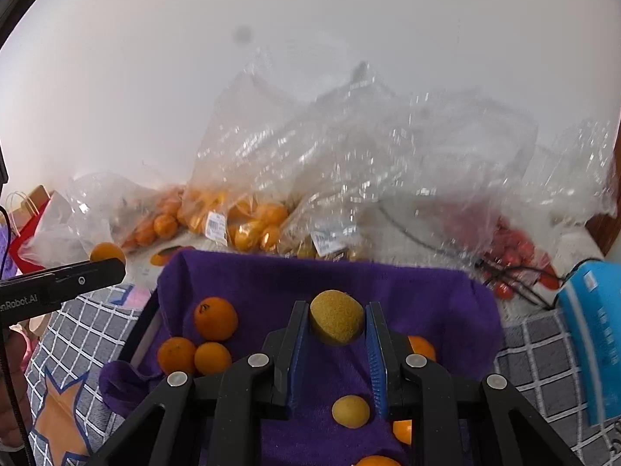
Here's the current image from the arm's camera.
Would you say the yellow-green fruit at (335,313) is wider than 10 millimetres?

yes

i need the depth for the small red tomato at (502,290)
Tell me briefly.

238 millimetres.

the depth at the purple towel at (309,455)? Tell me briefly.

Depth: 155 millimetres.

